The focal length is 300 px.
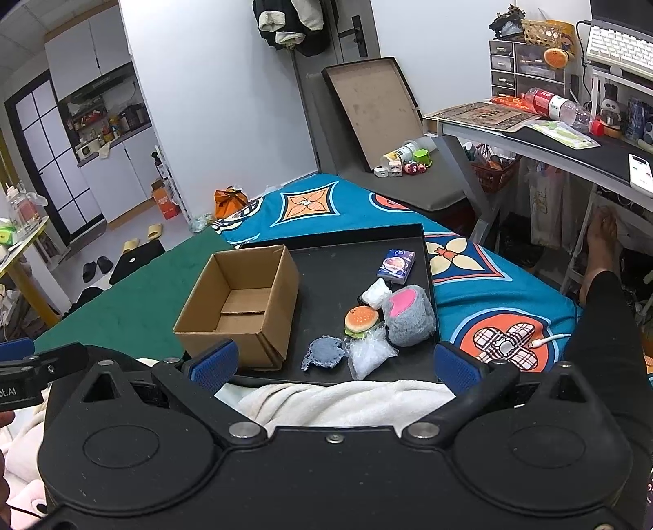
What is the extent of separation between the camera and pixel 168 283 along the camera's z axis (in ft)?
2.27

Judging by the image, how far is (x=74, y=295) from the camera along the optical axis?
1621 mm

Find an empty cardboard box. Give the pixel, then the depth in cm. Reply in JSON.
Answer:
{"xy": [241, 308], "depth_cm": 54.7}

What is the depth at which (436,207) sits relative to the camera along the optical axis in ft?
2.41

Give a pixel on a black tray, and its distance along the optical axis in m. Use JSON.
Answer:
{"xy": [326, 265], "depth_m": 0.606}

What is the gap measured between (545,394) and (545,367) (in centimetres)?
38.7

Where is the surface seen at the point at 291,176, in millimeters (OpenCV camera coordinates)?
(-291, -604, 1914)

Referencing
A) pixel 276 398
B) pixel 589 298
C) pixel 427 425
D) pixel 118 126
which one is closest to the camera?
pixel 427 425

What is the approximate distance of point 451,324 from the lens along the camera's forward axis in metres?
0.45

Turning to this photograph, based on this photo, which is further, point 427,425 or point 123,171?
point 123,171

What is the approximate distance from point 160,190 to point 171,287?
1.72m

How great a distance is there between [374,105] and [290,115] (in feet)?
2.99

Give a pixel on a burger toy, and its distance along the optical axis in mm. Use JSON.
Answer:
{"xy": [360, 321], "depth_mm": 446}

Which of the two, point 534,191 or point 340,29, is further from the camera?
point 340,29

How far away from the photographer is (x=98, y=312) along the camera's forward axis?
65.9 centimetres

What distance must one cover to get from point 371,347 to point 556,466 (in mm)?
379

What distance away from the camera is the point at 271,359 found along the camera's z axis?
0.41 m

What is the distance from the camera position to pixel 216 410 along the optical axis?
61mm

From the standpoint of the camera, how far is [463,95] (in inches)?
33.90

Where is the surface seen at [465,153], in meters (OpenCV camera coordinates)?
(0.314, -0.279, 0.650)
